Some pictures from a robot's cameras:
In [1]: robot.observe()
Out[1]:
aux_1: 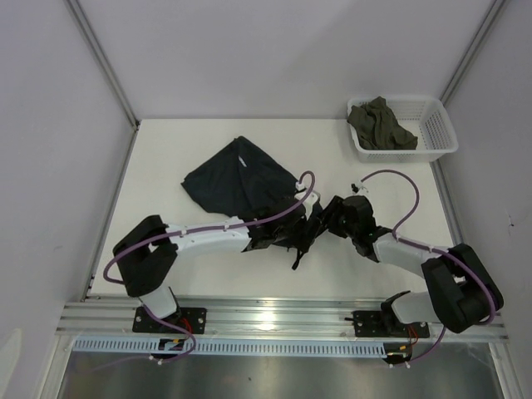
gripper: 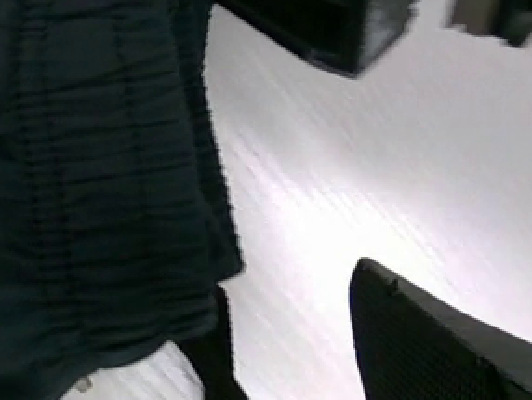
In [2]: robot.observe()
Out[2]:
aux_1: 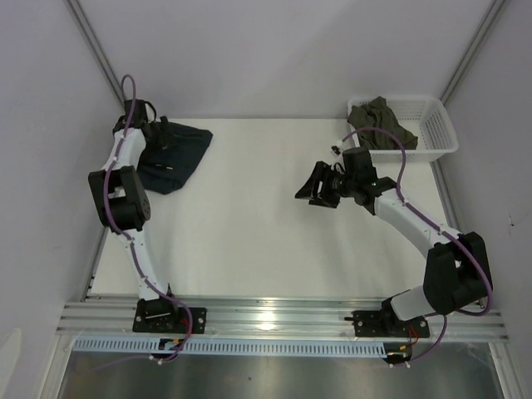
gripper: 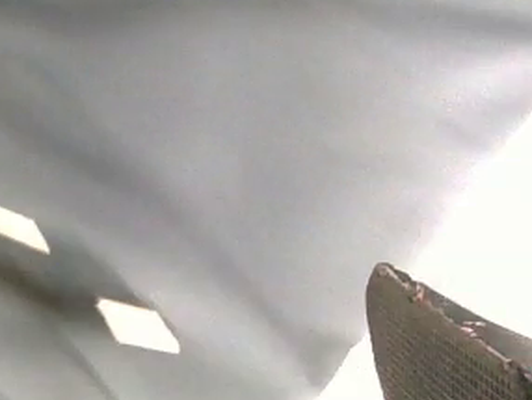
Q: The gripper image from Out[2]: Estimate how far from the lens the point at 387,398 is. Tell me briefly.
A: Estimated at 140 mm.
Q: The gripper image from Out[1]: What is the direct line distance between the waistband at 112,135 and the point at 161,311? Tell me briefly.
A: It's about 46 mm.
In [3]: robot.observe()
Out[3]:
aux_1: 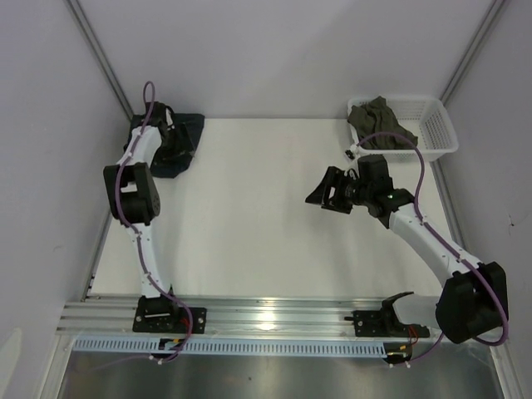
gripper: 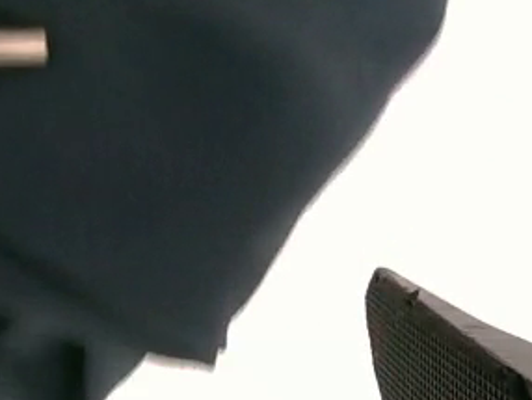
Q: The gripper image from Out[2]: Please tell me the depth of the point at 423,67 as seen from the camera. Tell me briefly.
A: Roughly 236 mm.
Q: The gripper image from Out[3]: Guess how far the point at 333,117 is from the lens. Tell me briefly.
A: Roughly 138 mm from the viewpoint.
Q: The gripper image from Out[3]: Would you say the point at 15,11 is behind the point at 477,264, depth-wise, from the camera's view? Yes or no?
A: no
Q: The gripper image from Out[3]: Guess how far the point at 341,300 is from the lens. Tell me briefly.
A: Its depth is about 184 mm.
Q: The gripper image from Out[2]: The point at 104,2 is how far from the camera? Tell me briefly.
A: Depth: 202 mm.
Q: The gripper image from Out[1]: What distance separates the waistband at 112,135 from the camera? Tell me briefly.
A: Around 170 mm.
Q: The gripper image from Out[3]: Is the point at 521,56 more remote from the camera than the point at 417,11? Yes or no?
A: yes
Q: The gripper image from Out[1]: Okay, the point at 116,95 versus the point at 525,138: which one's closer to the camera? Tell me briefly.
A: I'd say the point at 116,95.
